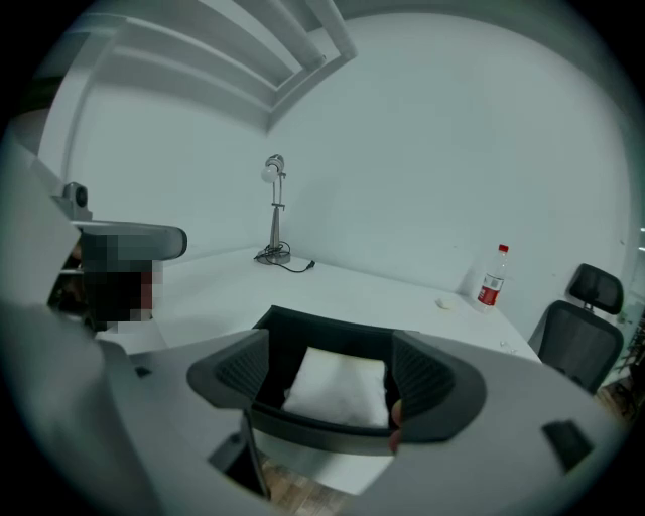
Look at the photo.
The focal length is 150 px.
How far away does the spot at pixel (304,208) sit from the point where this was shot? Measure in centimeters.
72.1cm
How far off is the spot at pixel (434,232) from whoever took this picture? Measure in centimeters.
49.6cm
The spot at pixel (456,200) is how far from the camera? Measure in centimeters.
43.7cm
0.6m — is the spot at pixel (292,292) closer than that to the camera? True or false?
true
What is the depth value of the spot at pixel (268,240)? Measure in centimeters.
86.1cm
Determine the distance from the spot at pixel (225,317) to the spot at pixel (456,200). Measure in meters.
0.792m
